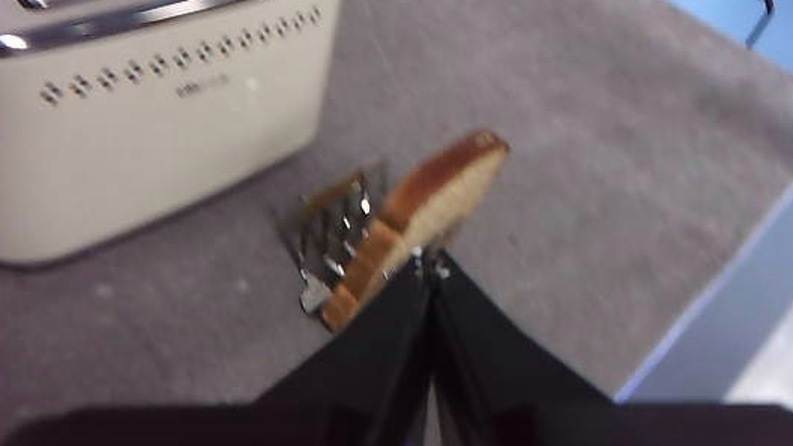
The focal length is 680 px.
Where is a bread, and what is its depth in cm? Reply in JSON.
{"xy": [440, 194], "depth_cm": 35.9}
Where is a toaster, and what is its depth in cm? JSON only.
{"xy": [140, 21], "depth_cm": 33.6}
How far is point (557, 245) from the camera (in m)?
0.53
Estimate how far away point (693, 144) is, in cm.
67.7
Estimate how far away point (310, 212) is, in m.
0.50
